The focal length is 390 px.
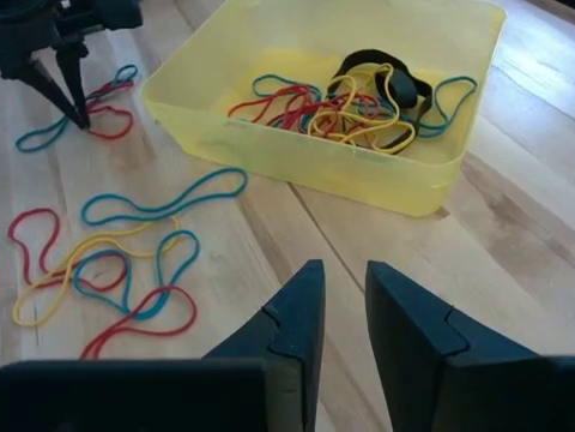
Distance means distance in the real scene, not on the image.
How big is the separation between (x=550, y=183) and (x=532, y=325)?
0.377ft

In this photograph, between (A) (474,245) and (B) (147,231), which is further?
(B) (147,231)

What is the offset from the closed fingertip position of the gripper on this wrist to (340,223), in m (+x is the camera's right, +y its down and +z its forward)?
(0.022, -0.012, 0.182)

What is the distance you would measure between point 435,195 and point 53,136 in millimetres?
382

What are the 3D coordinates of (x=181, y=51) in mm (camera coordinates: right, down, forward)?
(-91, -142, 341)

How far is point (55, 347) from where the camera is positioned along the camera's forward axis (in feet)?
0.91

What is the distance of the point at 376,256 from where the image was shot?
26.9cm

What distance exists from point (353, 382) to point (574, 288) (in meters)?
0.15

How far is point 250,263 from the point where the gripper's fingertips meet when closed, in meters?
0.18

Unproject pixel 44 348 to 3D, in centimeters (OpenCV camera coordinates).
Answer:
(-16.5, 9.1, 27.7)

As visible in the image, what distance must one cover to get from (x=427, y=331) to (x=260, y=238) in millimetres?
234

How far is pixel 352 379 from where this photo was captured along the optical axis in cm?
22.7

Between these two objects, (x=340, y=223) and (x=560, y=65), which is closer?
(x=340, y=223)

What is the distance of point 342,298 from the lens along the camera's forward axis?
10.11 inches

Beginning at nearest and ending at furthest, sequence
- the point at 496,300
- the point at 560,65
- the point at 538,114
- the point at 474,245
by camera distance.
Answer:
the point at 496,300 → the point at 474,245 → the point at 538,114 → the point at 560,65

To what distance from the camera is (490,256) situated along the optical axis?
0.25 meters

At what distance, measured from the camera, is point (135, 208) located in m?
0.34

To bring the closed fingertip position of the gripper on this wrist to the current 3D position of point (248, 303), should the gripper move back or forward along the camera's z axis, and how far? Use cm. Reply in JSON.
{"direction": "forward", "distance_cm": 16.0}

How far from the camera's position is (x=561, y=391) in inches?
1.37

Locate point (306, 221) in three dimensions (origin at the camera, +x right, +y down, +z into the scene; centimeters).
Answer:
(1.5, 0.4, 29.7)

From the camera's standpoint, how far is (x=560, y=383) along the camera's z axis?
0.04 meters

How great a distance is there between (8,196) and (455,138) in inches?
15.79

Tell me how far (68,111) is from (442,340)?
430 mm

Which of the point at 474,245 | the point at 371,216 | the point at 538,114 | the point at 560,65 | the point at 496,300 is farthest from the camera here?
the point at 560,65

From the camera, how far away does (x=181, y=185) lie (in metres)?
0.34

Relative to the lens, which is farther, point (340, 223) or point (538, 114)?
point (538, 114)

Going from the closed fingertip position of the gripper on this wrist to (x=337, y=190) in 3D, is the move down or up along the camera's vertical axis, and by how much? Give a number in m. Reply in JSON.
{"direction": "up", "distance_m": 0.038}
